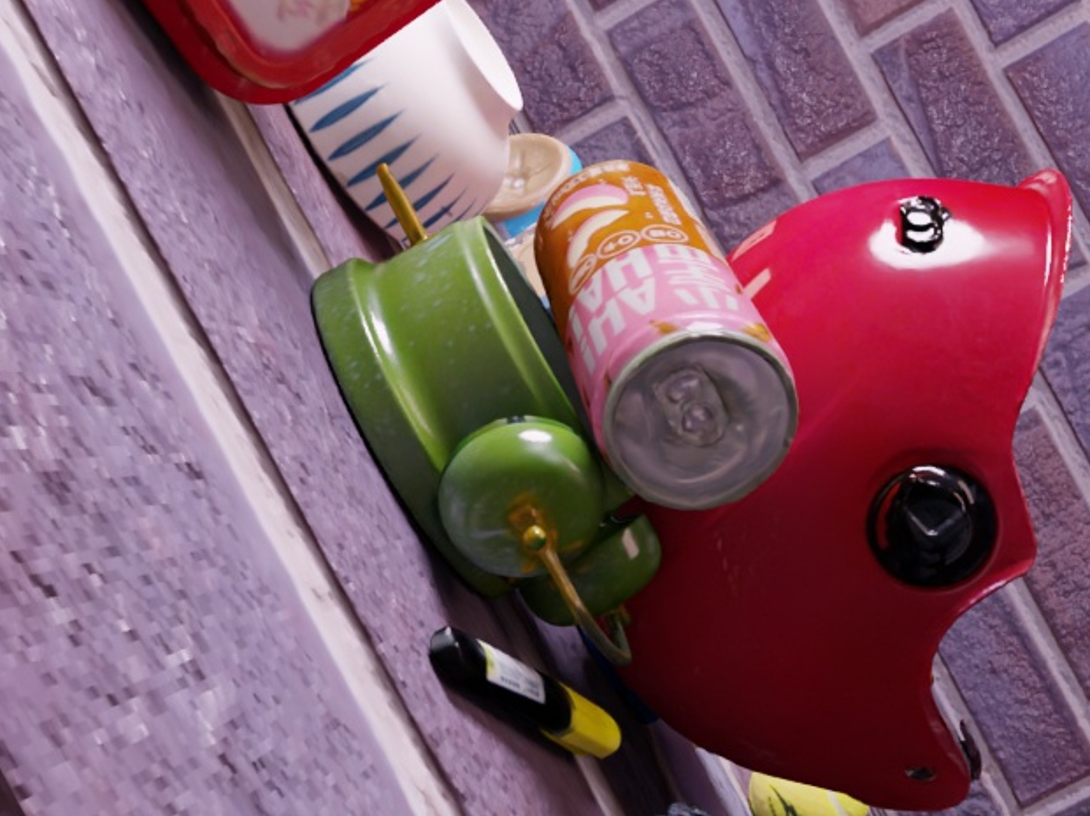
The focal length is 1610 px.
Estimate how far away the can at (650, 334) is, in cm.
49.8
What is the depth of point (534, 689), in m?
0.449
